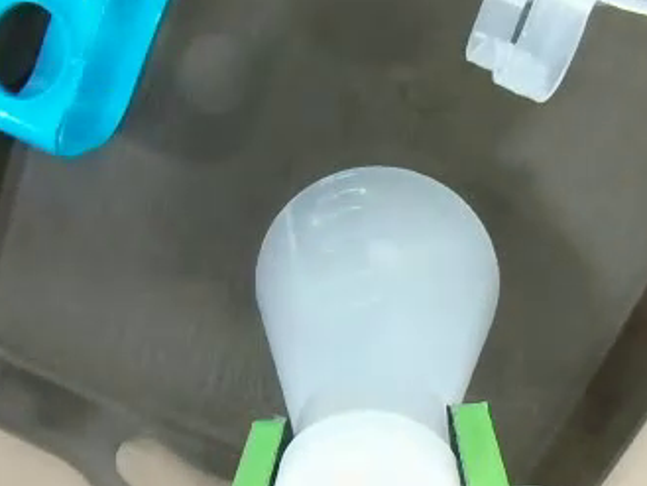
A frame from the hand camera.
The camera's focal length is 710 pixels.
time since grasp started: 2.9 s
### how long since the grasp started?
2.9 s

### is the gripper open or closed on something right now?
It looks closed around a white rounded object.

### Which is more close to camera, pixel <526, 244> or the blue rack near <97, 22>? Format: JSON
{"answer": "blue rack near <97, 22>"}

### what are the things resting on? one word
tray

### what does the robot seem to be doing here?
gripping a white bulb-shaped object

